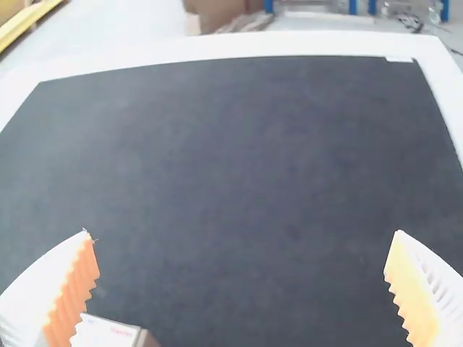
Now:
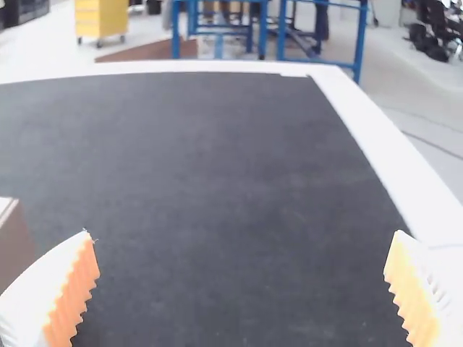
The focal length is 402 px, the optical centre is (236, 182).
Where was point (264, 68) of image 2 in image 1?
[368, 48]
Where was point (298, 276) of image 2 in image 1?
out of view
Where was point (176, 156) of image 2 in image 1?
[290, 201]
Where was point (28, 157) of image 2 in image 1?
[132, 200]
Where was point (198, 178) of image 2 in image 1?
[314, 235]
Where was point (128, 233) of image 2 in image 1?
[249, 312]
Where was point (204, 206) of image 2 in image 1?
[319, 275]
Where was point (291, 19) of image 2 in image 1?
out of view
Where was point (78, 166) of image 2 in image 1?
[189, 216]
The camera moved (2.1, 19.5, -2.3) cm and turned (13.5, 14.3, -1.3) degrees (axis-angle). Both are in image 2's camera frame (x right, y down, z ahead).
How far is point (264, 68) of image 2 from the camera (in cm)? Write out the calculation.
In image 1: (368, 48)
Lens distortion: too large to triangulate
Depth: about 100.9 cm
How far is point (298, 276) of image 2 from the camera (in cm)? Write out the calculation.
In image 1: out of view, so can't triangulate
Depth: about 36.9 cm
